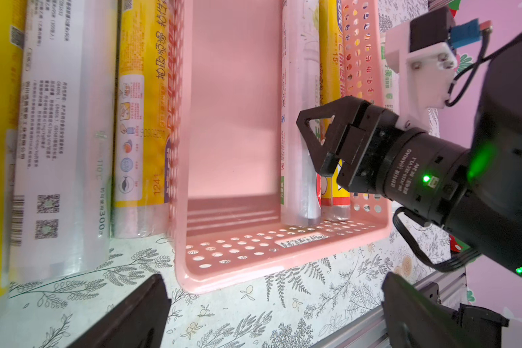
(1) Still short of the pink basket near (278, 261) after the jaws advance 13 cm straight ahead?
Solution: nope
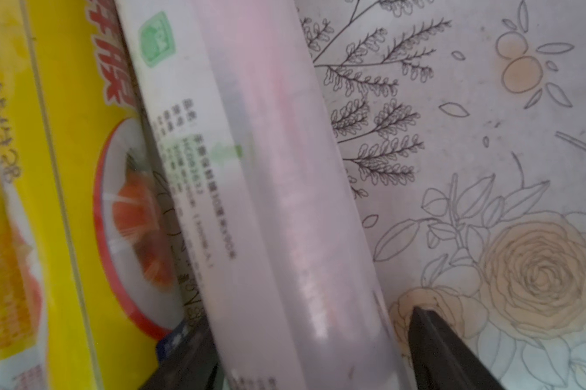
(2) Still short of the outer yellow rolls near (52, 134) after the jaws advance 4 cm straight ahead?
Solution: nope
